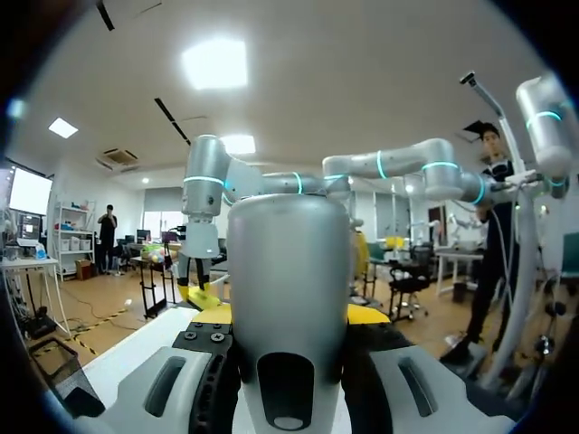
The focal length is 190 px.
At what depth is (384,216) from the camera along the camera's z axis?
4611mm

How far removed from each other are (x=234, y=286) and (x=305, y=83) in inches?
88.67

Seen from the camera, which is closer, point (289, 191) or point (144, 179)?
point (289, 191)

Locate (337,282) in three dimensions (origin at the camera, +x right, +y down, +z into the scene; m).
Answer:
(0.017, 0.023, 0.070)

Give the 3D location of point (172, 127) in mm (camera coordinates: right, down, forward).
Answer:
(-1835, -1464, 2196)

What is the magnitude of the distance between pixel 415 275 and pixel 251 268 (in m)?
2.612

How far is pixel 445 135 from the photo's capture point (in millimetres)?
2194

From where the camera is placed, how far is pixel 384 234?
14.895 ft

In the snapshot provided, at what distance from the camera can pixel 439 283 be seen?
8.069ft

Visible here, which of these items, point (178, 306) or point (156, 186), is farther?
point (156, 186)

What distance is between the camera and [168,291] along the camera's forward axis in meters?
2.557

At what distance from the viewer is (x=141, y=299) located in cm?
208.2

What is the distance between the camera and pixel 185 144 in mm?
2816

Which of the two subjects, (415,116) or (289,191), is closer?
(289,191)

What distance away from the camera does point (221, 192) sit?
420 mm

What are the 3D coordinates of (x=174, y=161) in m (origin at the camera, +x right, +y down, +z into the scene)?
(-2.599, -1.357, 3.419)

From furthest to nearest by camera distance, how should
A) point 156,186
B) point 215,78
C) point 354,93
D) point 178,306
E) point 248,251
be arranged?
point 156,186 → point 354,93 → point 215,78 → point 178,306 → point 248,251

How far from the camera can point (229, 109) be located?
6.832 ft

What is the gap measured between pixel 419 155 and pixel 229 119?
8.502 feet

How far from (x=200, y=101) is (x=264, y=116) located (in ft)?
2.980

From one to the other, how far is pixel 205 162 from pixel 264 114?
2332 mm

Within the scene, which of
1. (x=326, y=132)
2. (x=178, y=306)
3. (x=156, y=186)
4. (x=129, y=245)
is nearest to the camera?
(x=178, y=306)

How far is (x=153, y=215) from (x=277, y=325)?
18.636 feet
